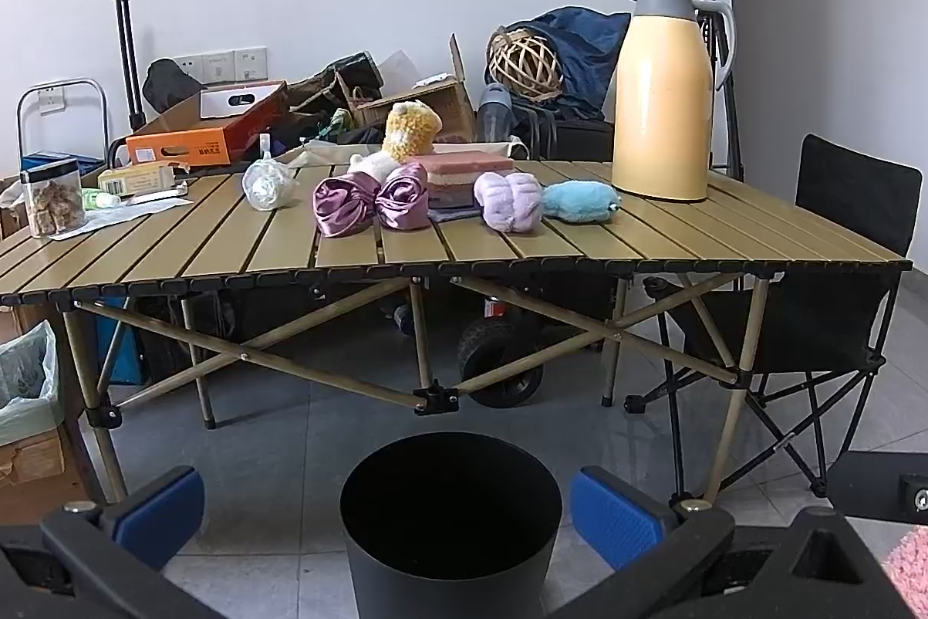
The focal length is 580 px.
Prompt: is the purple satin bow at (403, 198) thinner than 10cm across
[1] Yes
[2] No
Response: [1]

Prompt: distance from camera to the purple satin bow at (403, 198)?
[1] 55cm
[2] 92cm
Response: [1]

